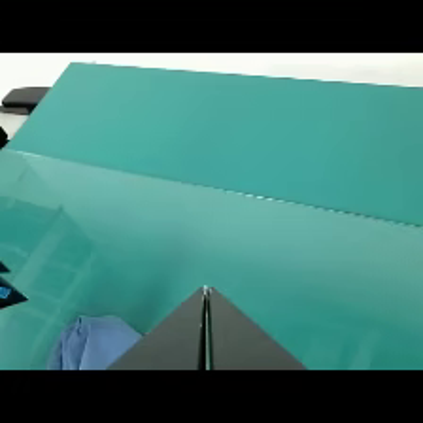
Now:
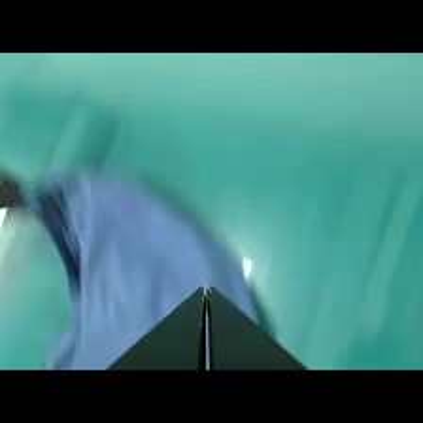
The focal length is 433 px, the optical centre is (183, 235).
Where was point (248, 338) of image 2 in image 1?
on the gripper
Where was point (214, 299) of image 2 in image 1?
on the gripper
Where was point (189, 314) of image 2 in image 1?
on the gripper
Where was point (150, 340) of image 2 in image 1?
on the gripper
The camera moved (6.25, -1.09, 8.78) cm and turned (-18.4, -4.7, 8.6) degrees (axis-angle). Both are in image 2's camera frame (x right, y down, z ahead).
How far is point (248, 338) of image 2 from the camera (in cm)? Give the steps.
Match in image 1: it moves with the camera, so can't triangulate
Estimated depth: about 12.4 cm
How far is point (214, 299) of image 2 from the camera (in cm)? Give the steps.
Match in image 1: it moves with the camera, so can't triangulate
Estimated depth: about 16.0 cm
